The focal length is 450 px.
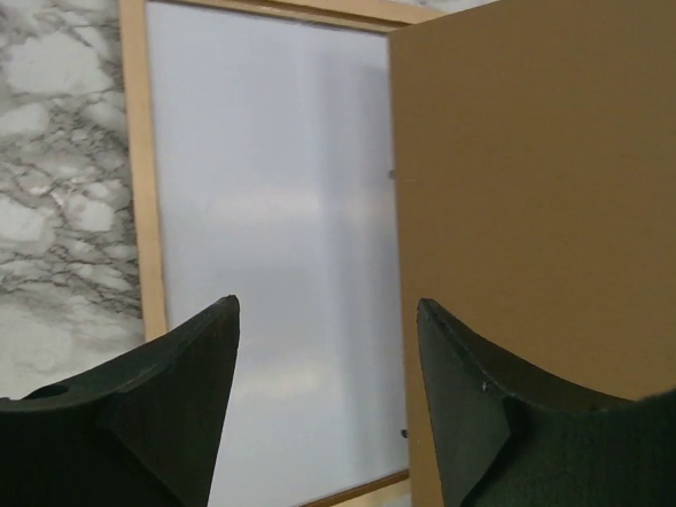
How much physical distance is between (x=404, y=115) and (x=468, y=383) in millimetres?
240

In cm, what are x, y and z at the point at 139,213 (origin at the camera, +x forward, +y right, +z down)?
(30.7, -13.5, -2.7)

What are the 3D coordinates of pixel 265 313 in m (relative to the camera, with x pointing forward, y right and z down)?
(0.365, -0.058, 0.049)

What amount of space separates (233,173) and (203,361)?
10.00 inches

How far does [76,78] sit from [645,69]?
0.33 metres

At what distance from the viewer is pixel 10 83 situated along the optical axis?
282 mm

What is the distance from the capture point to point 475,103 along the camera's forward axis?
0.873ft

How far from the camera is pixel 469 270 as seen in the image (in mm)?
286

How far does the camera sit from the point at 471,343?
0.334 ft

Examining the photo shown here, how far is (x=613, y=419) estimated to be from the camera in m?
0.04

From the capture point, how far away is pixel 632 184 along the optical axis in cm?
22.3

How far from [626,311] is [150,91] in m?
0.33

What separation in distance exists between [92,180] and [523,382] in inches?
12.20

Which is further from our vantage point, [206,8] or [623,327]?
[206,8]

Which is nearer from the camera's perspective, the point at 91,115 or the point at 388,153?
the point at 91,115

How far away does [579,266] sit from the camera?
0.24 m

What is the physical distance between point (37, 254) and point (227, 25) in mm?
209

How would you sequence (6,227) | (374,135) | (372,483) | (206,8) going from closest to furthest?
(6,227) < (206,8) < (374,135) < (372,483)

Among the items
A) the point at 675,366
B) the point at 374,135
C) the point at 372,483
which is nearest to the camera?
the point at 675,366

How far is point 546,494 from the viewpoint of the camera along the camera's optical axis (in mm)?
59

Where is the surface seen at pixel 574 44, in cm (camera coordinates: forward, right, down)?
(22.9, 12.3, -10.9)

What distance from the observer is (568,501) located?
0.178 ft

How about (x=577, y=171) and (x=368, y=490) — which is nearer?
(x=577, y=171)
